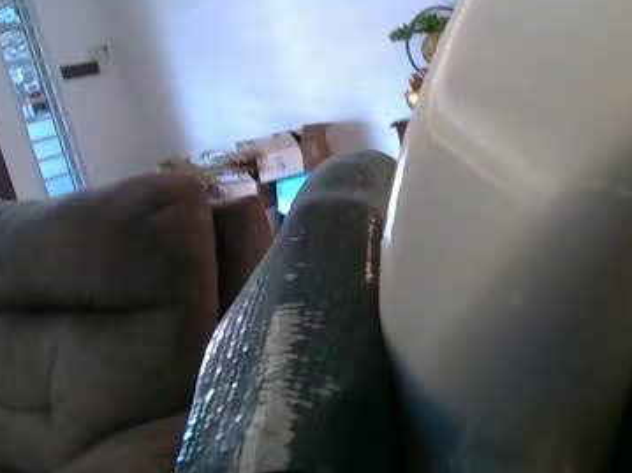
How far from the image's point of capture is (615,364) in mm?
56

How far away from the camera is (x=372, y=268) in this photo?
6.2 centimetres

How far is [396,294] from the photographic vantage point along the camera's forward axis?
0.193 feet

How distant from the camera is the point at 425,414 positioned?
60mm

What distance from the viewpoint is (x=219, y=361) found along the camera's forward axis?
60 millimetres

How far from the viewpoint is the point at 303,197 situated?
0.241 ft

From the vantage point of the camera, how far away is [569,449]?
60mm

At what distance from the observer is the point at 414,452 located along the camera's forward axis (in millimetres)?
63
